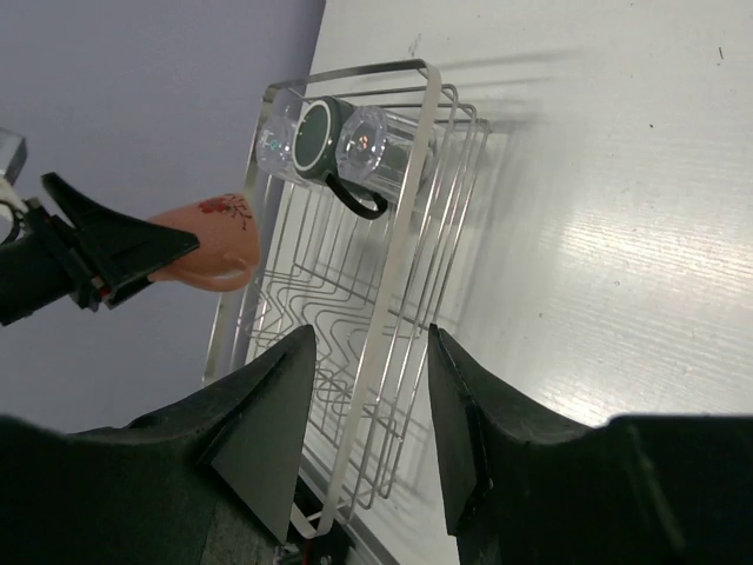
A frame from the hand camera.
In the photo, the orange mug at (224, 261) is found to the left of the gripper.
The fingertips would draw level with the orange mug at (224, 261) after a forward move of 203 millimeters.
